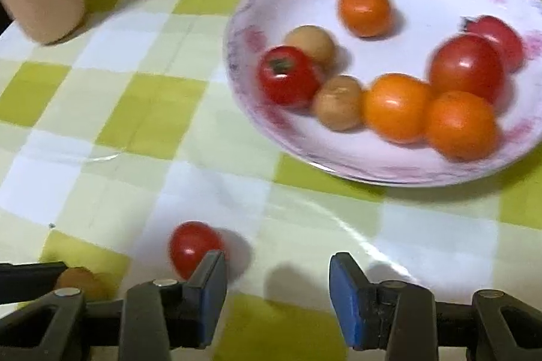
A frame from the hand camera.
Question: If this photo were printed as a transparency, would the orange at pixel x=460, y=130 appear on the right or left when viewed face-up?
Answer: right

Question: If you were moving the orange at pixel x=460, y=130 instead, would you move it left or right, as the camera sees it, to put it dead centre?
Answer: left

